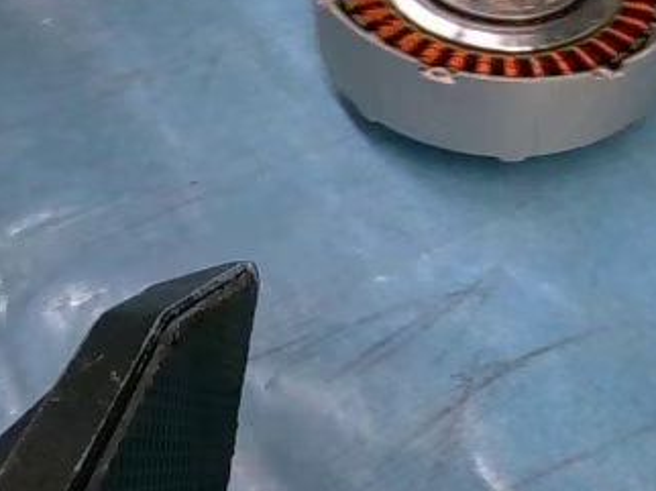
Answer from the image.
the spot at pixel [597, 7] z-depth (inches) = 6.9
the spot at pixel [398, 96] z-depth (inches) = 6.9
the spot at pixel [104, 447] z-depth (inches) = 2.7
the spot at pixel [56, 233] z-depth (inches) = 7.2
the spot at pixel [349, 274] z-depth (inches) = 6.8
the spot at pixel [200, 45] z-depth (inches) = 8.5
